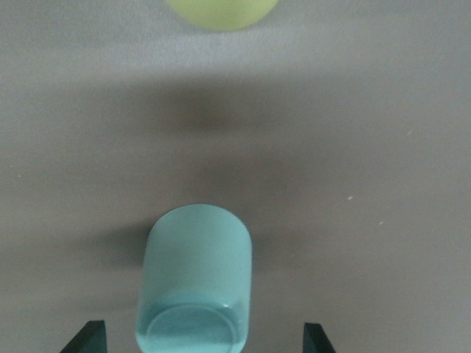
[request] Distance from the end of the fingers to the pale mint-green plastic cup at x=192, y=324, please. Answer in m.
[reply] 0.012
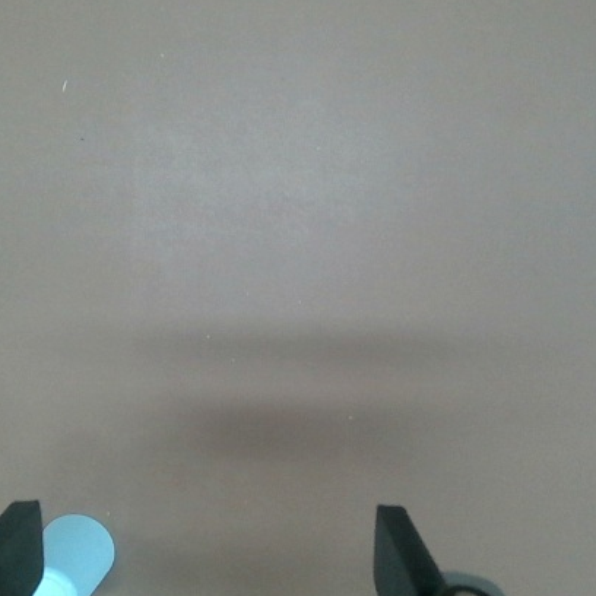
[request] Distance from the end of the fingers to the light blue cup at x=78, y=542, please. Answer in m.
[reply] 0.421
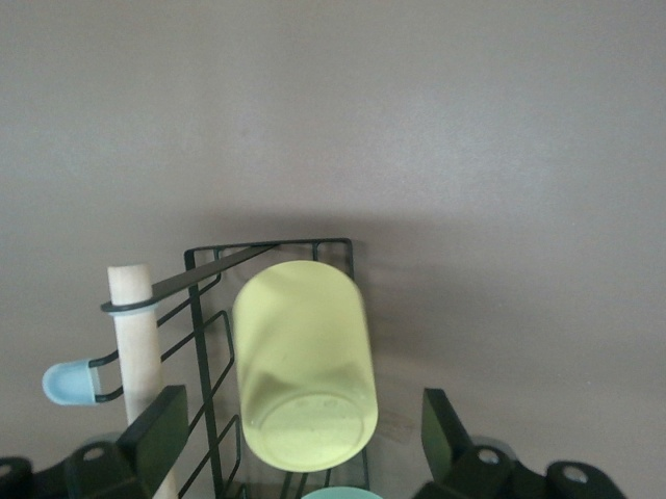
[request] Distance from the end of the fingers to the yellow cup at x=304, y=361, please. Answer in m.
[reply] 0.015
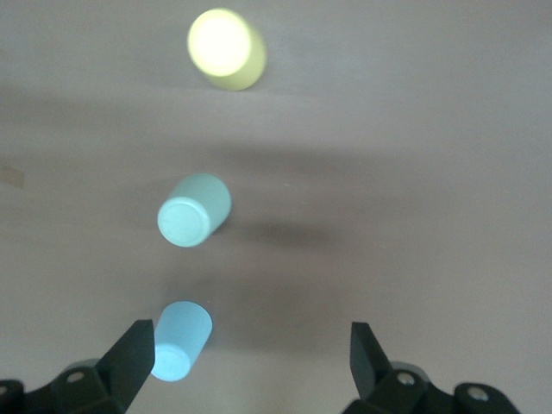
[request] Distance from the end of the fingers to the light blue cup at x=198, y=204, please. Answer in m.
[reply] 0.204
